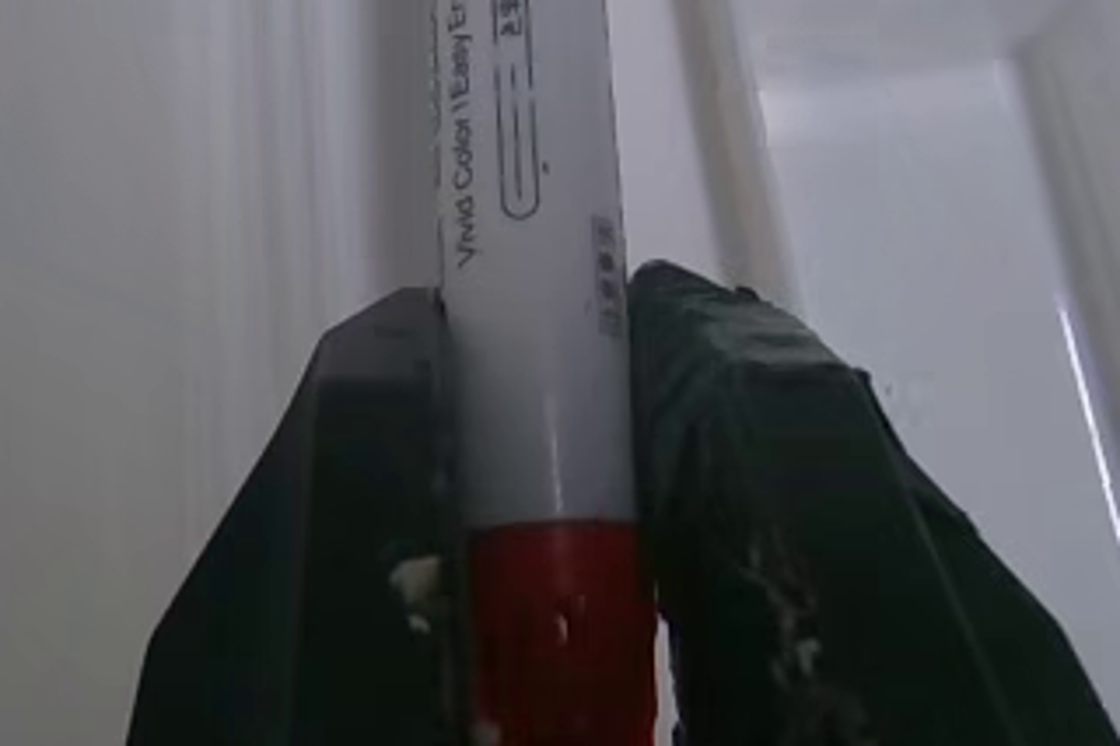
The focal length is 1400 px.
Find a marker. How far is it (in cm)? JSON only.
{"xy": [519, 19], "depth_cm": 10.2}
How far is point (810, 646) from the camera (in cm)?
6.3
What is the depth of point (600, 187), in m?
0.098
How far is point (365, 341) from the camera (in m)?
0.090
